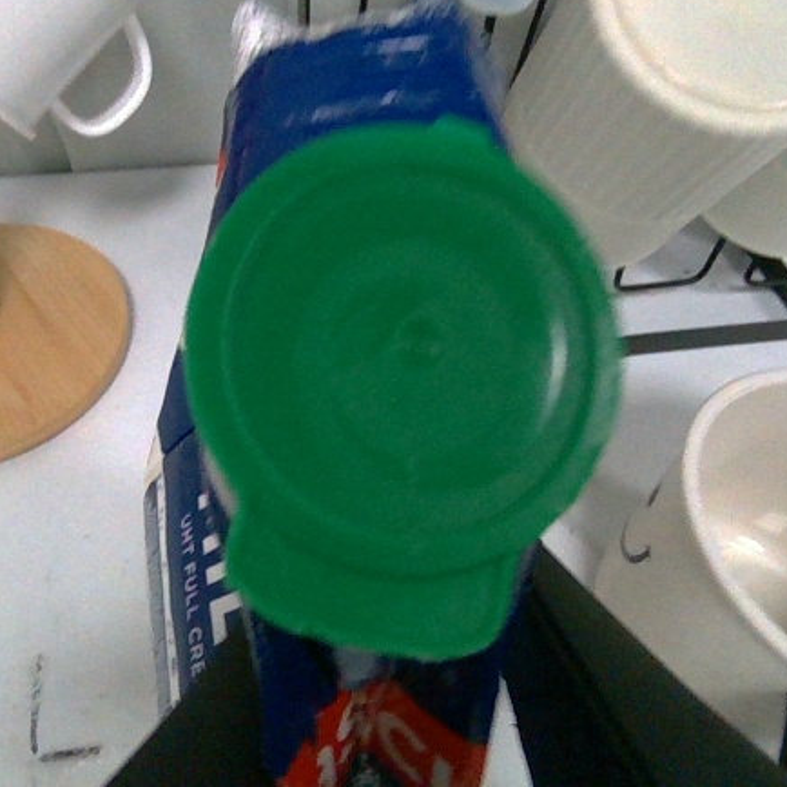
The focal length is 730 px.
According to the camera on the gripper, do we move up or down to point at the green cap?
up
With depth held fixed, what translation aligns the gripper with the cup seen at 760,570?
right by 13.9 cm, down by 11.6 cm
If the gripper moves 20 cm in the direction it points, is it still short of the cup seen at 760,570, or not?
no
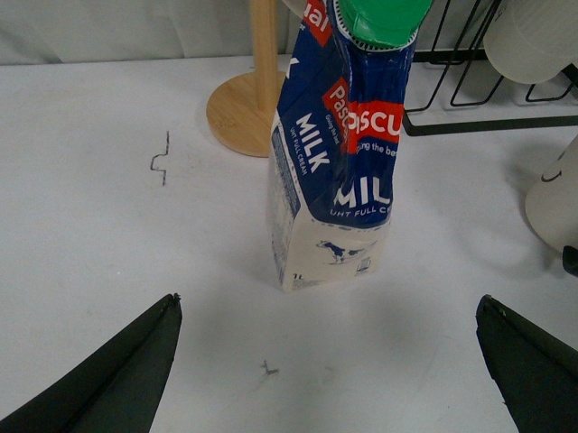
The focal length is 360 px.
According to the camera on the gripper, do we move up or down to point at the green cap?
up
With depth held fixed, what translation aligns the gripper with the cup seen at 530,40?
right by 18.5 cm, up by 5.3 cm
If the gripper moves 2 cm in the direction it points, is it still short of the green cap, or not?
yes
